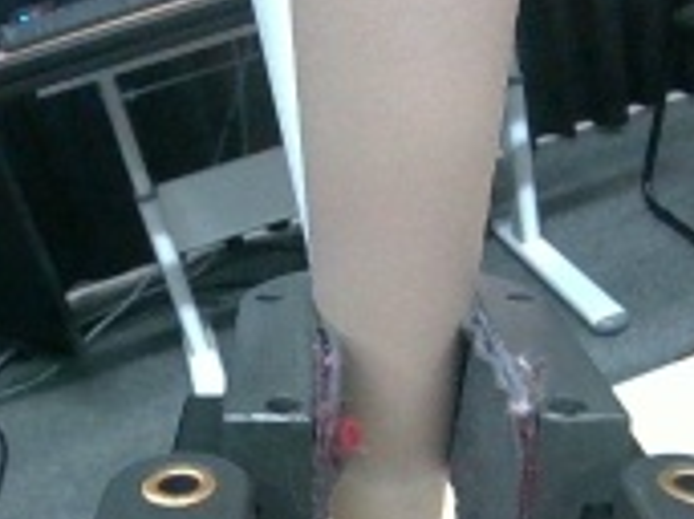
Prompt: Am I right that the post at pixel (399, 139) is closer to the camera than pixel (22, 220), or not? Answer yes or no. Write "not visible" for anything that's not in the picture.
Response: Yes.

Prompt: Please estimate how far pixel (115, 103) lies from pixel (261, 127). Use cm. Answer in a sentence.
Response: As the crow flies, pixel (115, 103) to pixel (261, 127) is 35 centimetres.

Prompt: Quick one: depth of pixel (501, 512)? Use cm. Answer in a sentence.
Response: The camera sees pixel (501, 512) at a depth of 8 centimetres.

